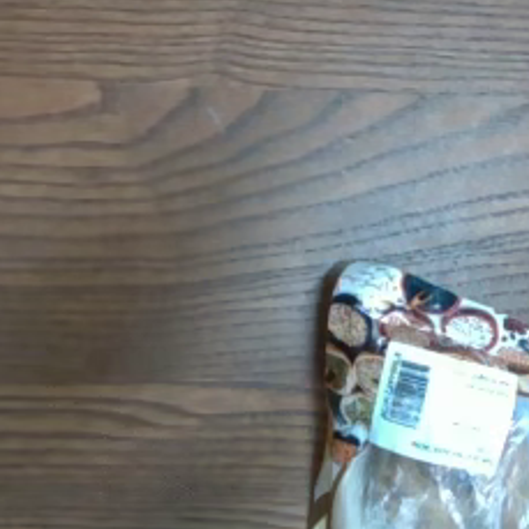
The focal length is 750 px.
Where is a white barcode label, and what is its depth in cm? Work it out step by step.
Pixel: (446, 396)
Endpoints: (380, 394), (510, 428)
Size in the image = √((510 − 380)² + (428 − 394)²) = 134 px
Physical size ≈ 4.8 cm
Depth = focal length × physical size ÷ size in the image = 750 × 4.8 ÷ 134 = 26.9 cm
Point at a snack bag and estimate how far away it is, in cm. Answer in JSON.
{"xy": [513, 437], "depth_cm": 27.1}
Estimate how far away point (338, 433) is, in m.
0.291
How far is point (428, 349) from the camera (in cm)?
27.3
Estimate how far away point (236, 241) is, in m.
0.307
